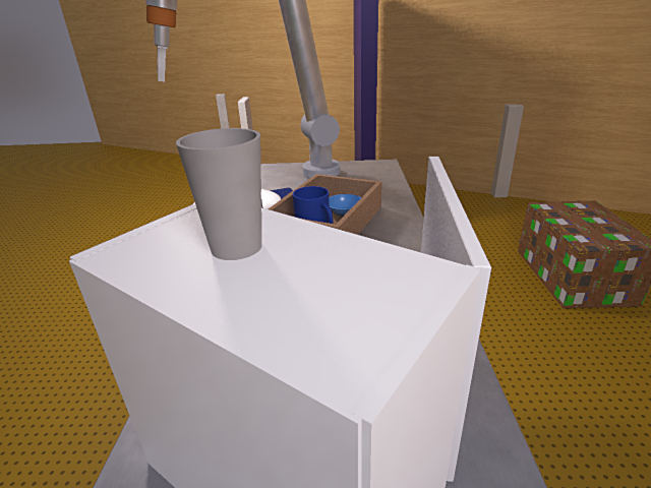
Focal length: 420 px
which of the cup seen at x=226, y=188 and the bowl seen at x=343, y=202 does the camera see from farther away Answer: the bowl
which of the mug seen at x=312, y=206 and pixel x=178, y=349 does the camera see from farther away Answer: the mug seen at x=312, y=206
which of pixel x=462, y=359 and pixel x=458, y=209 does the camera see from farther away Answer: pixel x=458, y=209
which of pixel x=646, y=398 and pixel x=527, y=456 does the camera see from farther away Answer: pixel x=646, y=398
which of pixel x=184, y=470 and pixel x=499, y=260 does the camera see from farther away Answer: pixel x=499, y=260
